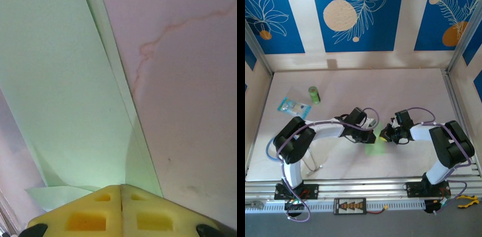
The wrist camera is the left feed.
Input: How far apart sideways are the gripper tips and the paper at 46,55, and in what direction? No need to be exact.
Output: 3 cm left
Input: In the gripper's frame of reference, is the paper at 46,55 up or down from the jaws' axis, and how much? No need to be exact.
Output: 5 cm up
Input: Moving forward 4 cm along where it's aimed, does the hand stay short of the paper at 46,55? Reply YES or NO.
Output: NO
